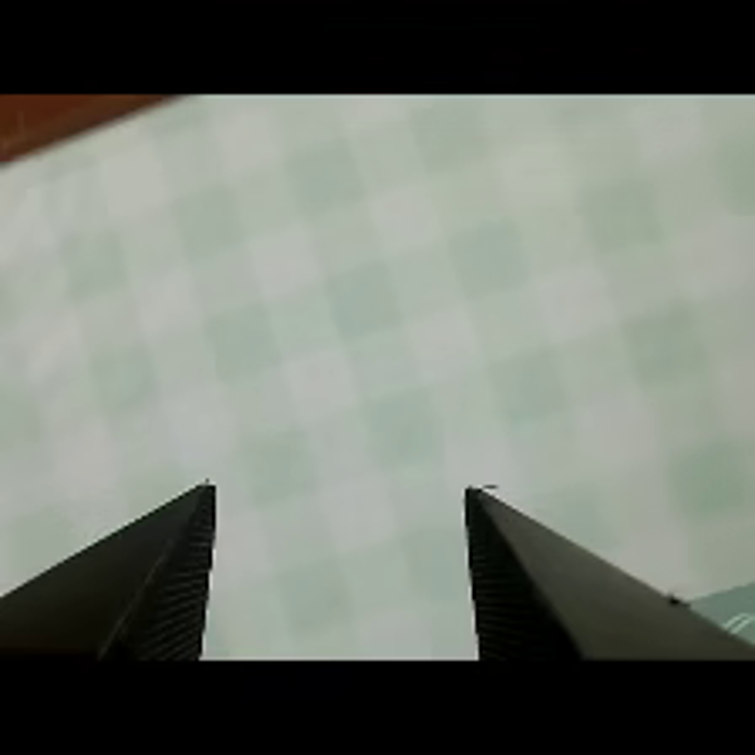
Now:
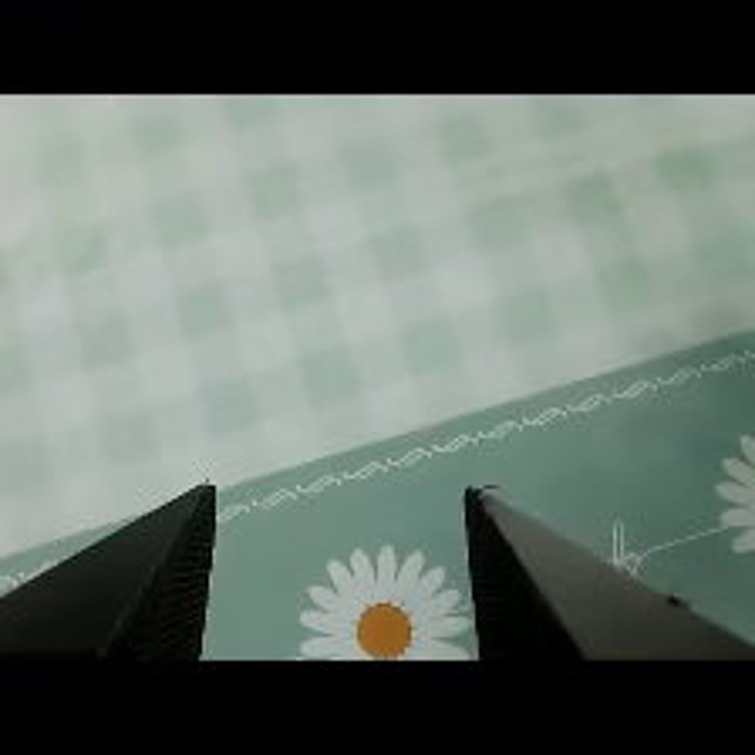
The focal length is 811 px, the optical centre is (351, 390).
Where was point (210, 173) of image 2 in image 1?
[283, 285]
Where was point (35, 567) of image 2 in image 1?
out of view
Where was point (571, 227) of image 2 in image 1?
out of view
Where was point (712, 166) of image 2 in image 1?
out of view
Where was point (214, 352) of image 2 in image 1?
[289, 522]
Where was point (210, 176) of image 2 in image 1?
[283, 289]
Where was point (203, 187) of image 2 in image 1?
[275, 303]
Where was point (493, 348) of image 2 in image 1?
[659, 525]
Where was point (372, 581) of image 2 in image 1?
out of view
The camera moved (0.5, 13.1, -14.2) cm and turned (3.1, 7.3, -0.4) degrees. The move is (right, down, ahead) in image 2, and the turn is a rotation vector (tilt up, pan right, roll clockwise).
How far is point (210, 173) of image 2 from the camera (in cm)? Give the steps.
Same point in image 1: (283, 285)
Lens distortion: small
Corrected for the turn = (283, 285) rotated by (-3.1, -7.3, 0.4) degrees = (179, 327)
Disparity in y = 327 − 173 = 154 px
Pixels from centre = 327 − 390 = -63 px
Depth = (focal length × move down − pixels from centre × move ahead) ÷ disparity = (811 × 13.1 − (-63) × (-14.2)) ÷ 154 = (10624.1 − 894.6) ÷ 154 = 9729.5 ÷ 154 = 63.2 cm
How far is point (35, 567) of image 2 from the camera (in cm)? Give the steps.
Same point in image 1: out of view, so can't triangulate
Depth ≈ 58.0 cm
